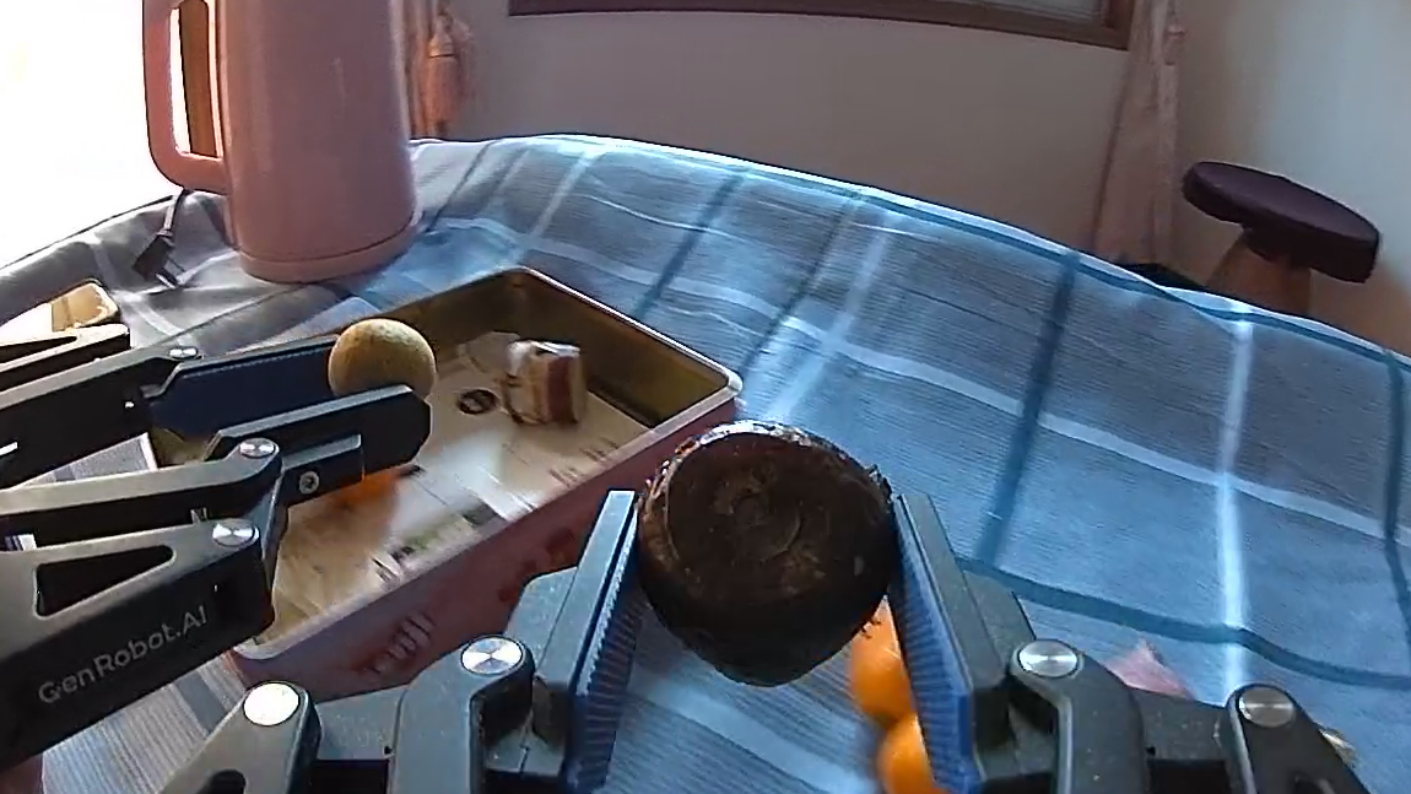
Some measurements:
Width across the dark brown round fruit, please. about 3.7 centimetres
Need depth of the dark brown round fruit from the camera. about 10.2 centimetres
